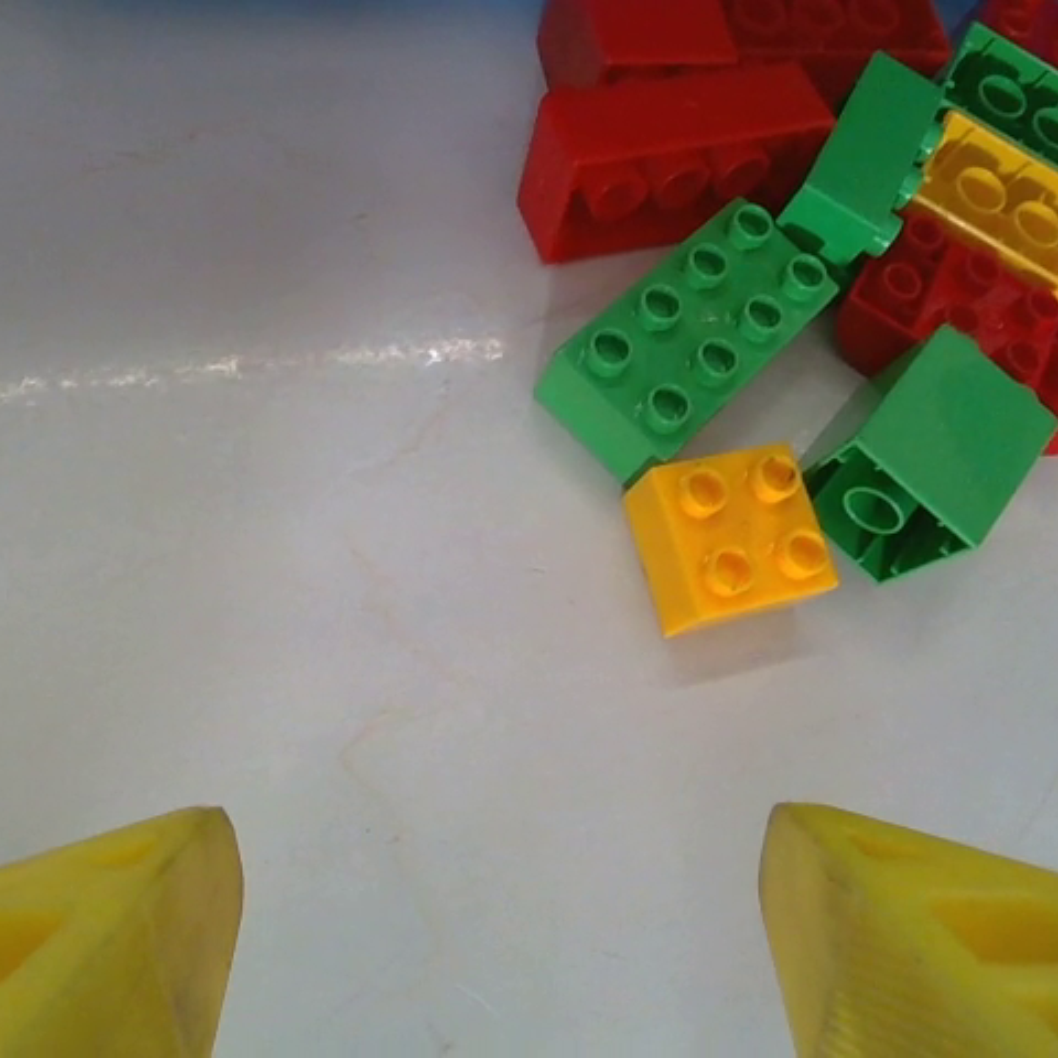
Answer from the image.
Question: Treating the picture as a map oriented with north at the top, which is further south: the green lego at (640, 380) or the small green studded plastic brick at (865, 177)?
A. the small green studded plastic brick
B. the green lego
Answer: B.

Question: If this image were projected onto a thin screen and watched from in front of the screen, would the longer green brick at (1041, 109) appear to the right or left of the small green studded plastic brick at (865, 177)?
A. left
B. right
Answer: B.

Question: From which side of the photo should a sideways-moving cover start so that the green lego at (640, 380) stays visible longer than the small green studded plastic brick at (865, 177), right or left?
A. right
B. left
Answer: A.

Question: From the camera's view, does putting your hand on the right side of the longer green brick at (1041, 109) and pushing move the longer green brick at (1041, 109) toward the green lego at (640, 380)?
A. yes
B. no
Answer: A.

